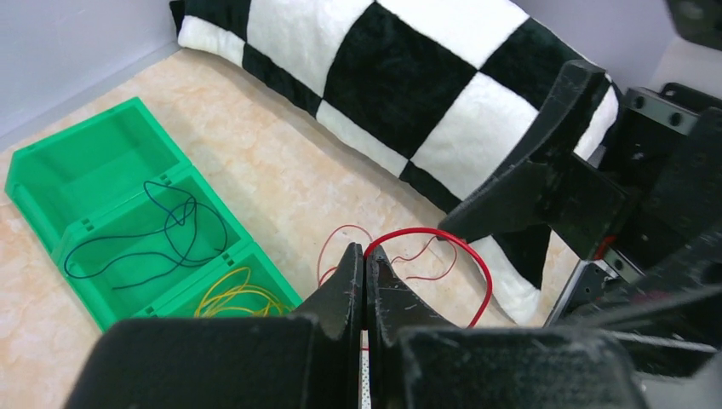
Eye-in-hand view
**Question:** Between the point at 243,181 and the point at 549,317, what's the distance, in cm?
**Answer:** 48.5 centimetres

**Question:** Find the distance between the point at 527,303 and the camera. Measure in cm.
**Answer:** 49.7 centimetres

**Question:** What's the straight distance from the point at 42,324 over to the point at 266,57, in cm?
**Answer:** 42.5 centimetres

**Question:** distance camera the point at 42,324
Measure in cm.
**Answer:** 41.1 centimetres

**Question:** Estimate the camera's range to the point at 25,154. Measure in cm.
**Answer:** 40.6 centimetres

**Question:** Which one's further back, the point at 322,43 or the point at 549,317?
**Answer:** the point at 549,317

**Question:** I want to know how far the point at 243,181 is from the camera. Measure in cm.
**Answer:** 52.5 centimetres

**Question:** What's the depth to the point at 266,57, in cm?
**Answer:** 52.2 centimetres

